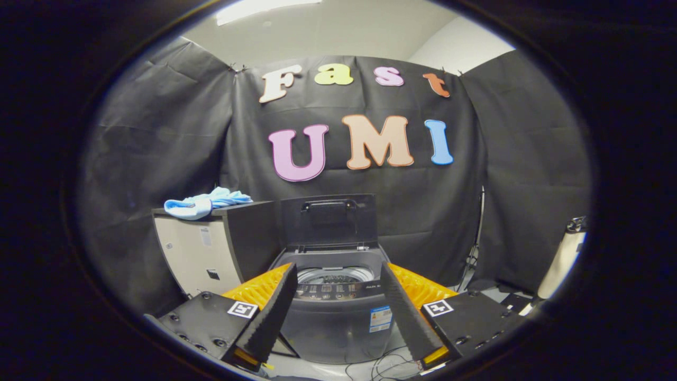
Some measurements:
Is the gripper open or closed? The gripper is open.
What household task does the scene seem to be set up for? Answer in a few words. Loading laundry into a washing machine
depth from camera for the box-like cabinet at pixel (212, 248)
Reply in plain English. I'd estimate 0.320 m.
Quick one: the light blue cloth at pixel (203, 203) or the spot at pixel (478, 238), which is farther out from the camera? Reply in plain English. The farther one is the spot at pixel (478, 238).
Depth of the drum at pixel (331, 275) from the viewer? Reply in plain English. Depth: 0.567 m.
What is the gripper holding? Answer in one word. Nothing
